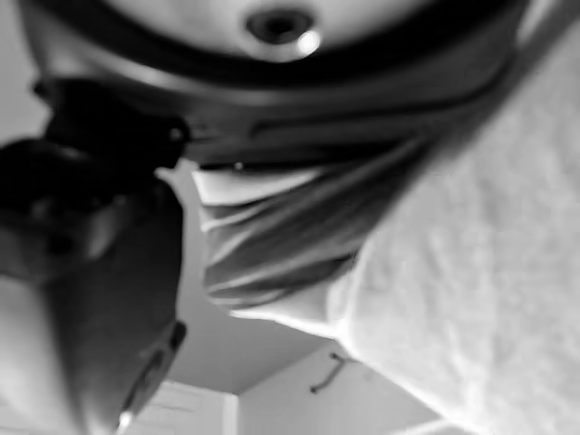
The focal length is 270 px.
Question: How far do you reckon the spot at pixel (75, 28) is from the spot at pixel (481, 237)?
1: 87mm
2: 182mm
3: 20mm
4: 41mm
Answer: 1

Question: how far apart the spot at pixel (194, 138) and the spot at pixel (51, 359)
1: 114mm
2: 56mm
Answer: 2

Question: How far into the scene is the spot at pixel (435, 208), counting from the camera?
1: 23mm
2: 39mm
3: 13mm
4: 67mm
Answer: 4

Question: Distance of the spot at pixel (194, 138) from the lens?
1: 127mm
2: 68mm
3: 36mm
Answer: 2

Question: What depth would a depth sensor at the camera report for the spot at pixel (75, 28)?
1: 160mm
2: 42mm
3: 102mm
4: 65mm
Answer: 2

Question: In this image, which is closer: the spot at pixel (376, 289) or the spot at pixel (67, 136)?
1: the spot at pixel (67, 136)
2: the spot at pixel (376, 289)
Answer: 1

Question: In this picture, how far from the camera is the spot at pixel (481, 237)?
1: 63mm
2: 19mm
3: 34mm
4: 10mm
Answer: 1

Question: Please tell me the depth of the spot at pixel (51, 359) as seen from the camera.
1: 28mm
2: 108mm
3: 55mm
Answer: 3

